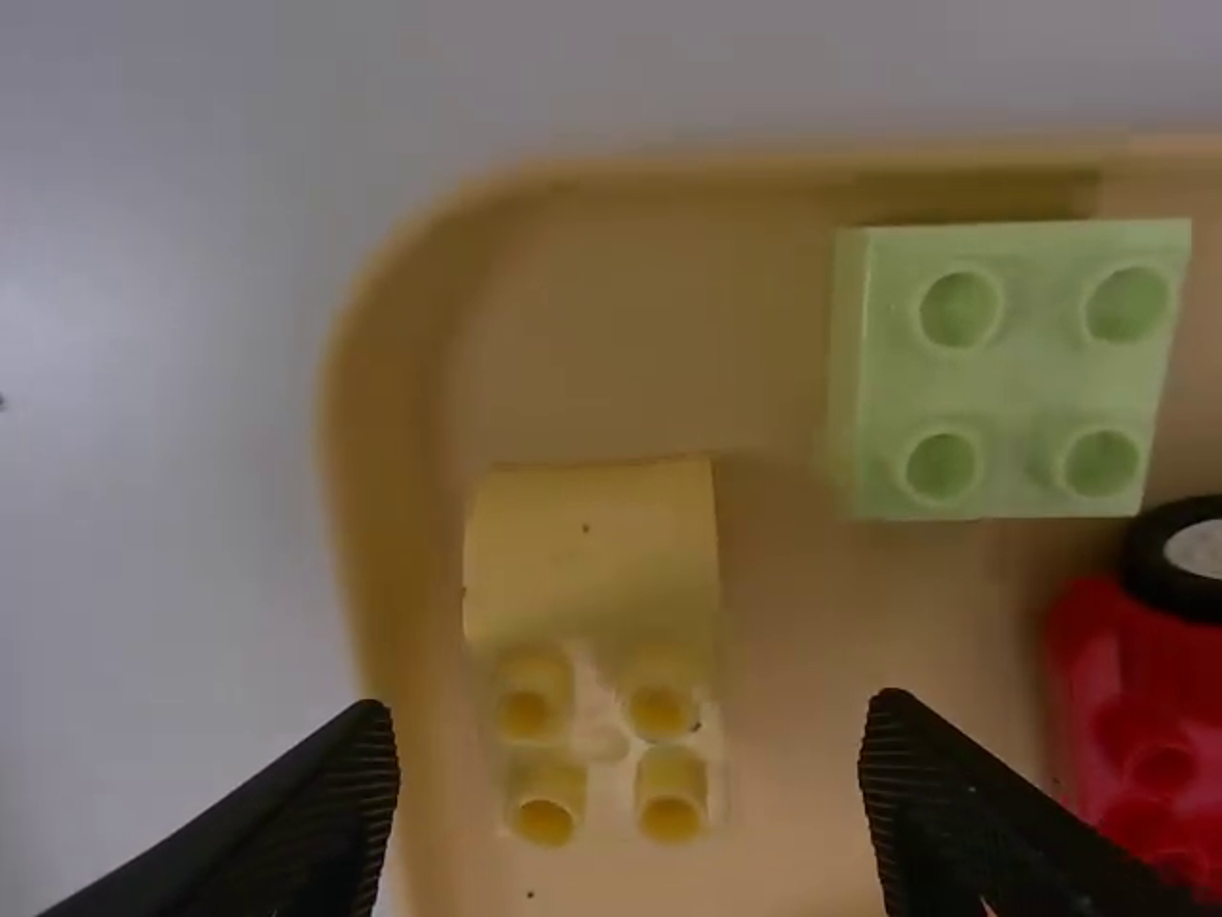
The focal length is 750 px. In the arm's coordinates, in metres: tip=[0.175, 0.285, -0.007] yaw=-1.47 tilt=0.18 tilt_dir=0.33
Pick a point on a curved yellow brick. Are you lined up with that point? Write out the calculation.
Curved yellow brick: pixel (590, 553)
Where the gripper would land: (631, 736)
Error right in the image ~ -0.005 m
Error up in the image ~ 0.025 m
Image right, in the arm's axes = (cos(yaw), sin(yaw)) = (cos(-1.47), sin(-1.47)) = (0.101, -0.995)
Image up, in the arm's axes = (-sin(yaw), cos(yaw)) = (0.995, 0.101)
Move = error right * image right + error up * image up = -0.005 * (0.101, -0.995) + 0.025 * (0.995, 0.101) = (0.024, 0.008) m
New position = tip + move = (0.175, 0.285) + (0.024, 0.008) = (0.199, 0.293) m
Distance to move = sqrt(0.024**2 + 0.008**2) = 0.025 m
Lined up (within 0.02 m)? 0.025 >= 0.02, so no
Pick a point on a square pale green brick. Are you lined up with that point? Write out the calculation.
Square pale green brick: pixel (1018, 373)
Where the gripper would land: (631, 736)
Error right in the image ~ 0.042 m
Error up in the image ~ 0.047 m
Image right, in the arm's axes = (cos(yaw), sin(yaw)) = (cos(-1.47), sin(-1.47)) = (0.101, -0.995)
Image up, in the arm's axes = (-sin(yaw), cos(yaw)) = (0.995, 0.101)
Move = error right * image right + error up * image up = 0.042 * (0.101, -0.995) + 0.047 * (0.995, 0.101) = (0.051, -0.037) m
New position = tip + move = (0.175, 0.285) + (0.051, -0.037) = (0.226, 0.248) m
Distance to move = sqrt(0.051**2 + (-0.037)**2) = 0.063 m
Lined up (within 0.02 m)? 0.063 >= 0.02, so no
